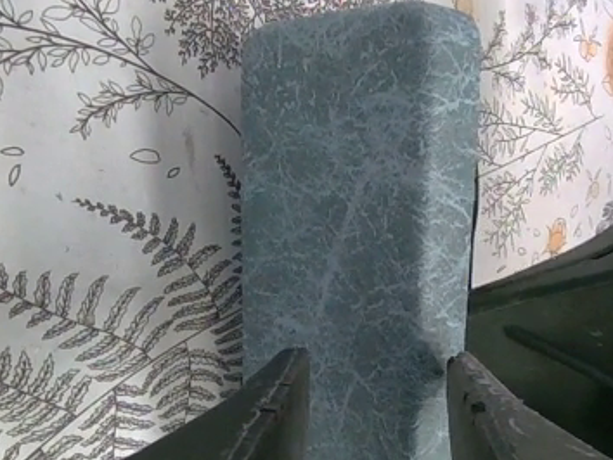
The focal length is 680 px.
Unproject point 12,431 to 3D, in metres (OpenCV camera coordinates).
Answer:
(-0.072, 0.050, 0.172)

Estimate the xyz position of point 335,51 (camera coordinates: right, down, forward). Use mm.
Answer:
(7, -40, 156)

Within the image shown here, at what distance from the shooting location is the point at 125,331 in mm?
190

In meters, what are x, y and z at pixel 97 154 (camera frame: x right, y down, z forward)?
(-0.053, -0.019, 0.182)

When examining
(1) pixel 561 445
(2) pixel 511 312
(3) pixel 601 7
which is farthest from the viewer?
(3) pixel 601 7

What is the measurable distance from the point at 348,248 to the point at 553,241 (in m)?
0.219

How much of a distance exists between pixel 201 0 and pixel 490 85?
144 mm

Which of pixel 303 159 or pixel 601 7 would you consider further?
pixel 601 7

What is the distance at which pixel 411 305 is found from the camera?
0.144 m

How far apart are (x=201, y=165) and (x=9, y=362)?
7.3 centimetres

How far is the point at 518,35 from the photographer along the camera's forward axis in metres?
0.303

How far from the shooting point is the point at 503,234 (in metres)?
0.309

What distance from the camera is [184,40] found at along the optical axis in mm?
195

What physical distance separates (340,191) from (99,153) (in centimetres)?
6.6

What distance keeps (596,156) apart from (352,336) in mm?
265

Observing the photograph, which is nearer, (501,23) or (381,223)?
(381,223)

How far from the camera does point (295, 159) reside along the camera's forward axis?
0.553 feet

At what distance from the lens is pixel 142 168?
190 millimetres

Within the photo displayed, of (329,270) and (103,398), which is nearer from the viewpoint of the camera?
(329,270)

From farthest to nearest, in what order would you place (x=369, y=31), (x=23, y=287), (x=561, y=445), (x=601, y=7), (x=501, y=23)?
(x=601, y=7) → (x=501, y=23) → (x=23, y=287) → (x=369, y=31) → (x=561, y=445)

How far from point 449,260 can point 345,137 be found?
0.120ft

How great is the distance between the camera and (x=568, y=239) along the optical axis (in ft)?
1.157

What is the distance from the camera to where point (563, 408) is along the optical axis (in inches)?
7.75
